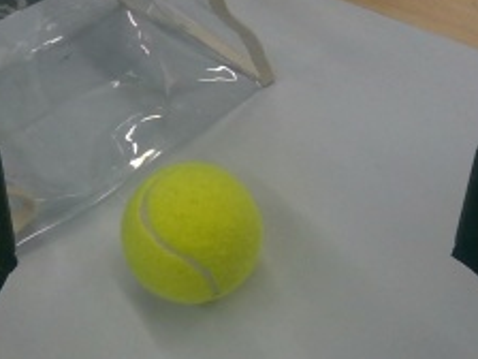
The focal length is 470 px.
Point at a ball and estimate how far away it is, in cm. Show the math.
Location: (193, 231)
Edge pixels: (192, 161), (192, 302)
Apparent size = 302 - 161 = 141 px
Real size: about 6.3 cm
Distance from the camera = focal length * real size / apparent size = 470 * 6.3 / 141 = 21.0 cm
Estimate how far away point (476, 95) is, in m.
0.29
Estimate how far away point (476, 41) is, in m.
0.35
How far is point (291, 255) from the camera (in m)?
0.24
